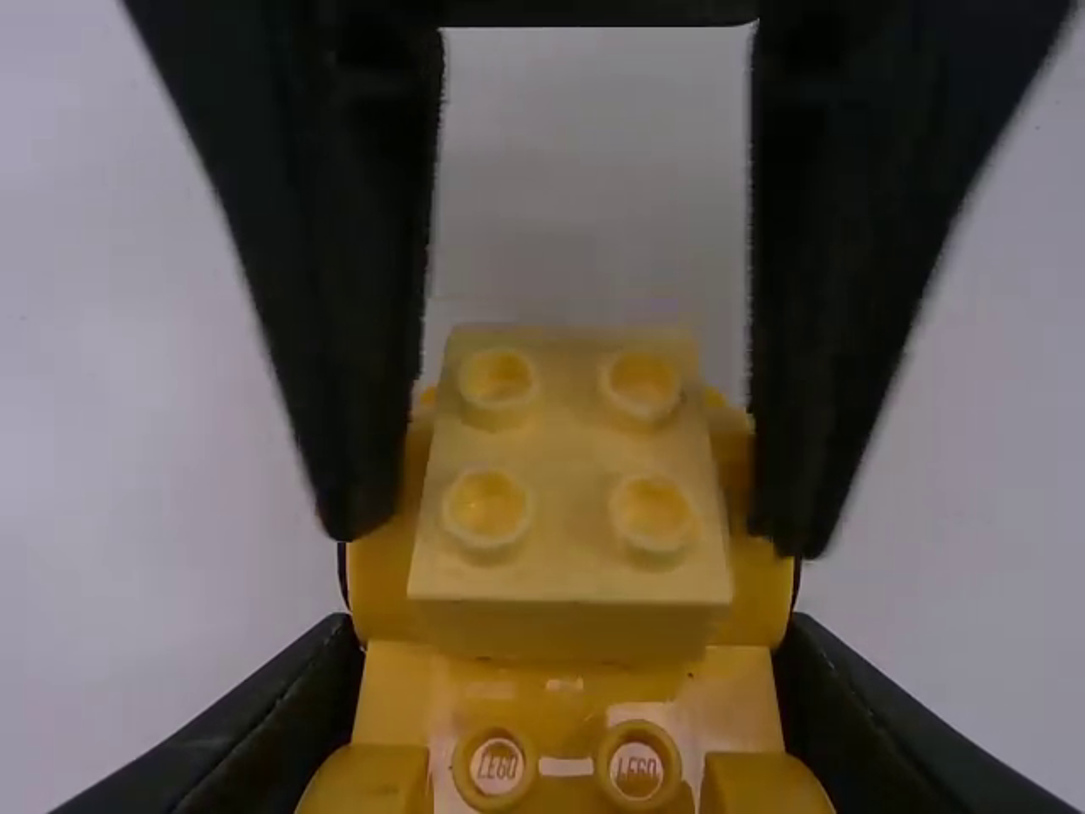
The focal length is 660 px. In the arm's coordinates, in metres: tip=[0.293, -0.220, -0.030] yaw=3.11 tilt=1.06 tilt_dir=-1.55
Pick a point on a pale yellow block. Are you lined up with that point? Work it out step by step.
Pale yellow block: pixel (575, 445)
Spot straight below the gripper: (560, 653)
Error right in the image ~ 0.006 m
Error up in the image ~ 0.014 m
Image right, in the arm's axes = (cos(yaw), sin(yaw)) = (cos(3.11), sin(3.11)) = (-1.000, 0.032)
Image up, in the arm's axes = (-sin(yaw), cos(yaw)) = (-0.032, -1.000)
Move = error right * image right + error up * image up = 0.006 * (-1.000, 0.032) + 0.014 * (-0.032, -1.000) = (-0.006, -0.014) m
Target = tip + move = (0.293, -0.220) + (-0.006, -0.014) = (0.287, -0.234) m
Length of the move = sqrt((-0.006)**2 + (-0.014)**2) = 0.015 m
Lined up (within 0.02 m)? 0.015 < 0.02, so yes
